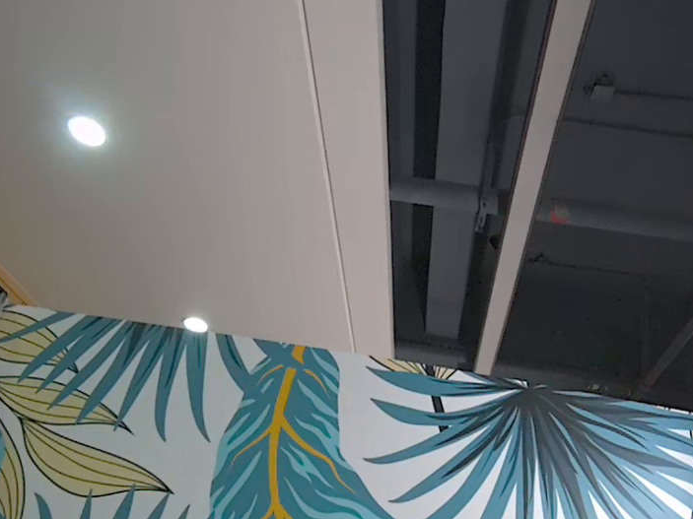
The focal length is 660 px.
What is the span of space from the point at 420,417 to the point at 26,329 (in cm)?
52.9

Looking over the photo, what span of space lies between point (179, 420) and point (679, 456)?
0.607 m

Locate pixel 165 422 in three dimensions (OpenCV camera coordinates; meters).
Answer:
(-0.218, 0.191, 0.815)

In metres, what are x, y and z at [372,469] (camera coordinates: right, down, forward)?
(0.033, 0.234, 0.762)

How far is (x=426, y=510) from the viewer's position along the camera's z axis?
73.1 cm

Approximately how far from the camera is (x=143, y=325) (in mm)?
888

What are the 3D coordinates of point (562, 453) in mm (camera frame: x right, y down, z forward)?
(260, 219, 754)

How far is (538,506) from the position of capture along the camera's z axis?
72.4cm

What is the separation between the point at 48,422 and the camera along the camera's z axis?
82.9 cm

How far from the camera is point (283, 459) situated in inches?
30.59

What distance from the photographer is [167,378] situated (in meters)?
0.846

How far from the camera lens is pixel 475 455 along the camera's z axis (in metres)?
0.759

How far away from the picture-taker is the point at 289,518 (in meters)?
0.740

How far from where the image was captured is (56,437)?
818 millimetres
